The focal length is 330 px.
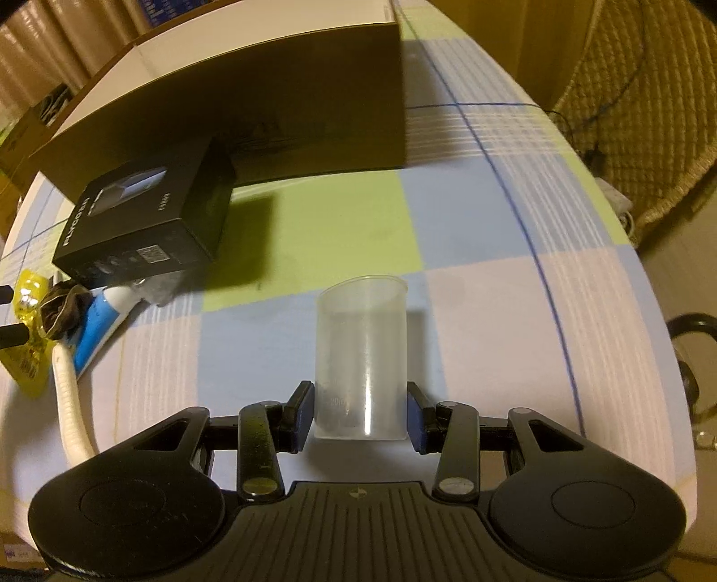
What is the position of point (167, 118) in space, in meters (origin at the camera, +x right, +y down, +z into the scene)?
(-0.132, -0.133, 0.179)

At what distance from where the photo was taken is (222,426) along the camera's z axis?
85 millimetres

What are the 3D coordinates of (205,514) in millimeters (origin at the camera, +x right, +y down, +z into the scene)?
(-26, 35, 46)

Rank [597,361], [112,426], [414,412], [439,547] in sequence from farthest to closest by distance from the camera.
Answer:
[112,426] > [597,361] > [414,412] > [439,547]

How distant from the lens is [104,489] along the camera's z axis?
0.04 metres

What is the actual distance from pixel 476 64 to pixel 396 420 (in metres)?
0.39

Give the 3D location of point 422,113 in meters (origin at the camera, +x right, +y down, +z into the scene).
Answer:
(0.060, -0.179, 0.265)

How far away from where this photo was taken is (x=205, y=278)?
0.22 meters

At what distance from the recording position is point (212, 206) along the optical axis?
0.19 meters

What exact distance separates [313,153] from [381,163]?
0.169 ft

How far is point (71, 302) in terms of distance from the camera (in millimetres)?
187

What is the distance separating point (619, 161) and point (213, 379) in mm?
822

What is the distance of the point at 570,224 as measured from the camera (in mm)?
202

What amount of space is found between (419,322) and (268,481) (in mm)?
144

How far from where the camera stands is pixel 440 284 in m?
0.20

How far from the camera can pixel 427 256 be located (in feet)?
0.68

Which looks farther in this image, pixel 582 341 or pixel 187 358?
pixel 187 358

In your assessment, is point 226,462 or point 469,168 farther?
point 469,168

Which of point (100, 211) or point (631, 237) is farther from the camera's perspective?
point (631, 237)

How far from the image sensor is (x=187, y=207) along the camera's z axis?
159 millimetres

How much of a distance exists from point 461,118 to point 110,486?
330 millimetres

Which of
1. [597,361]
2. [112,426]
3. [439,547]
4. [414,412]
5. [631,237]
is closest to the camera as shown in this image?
[439,547]

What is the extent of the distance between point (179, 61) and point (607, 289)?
549 mm
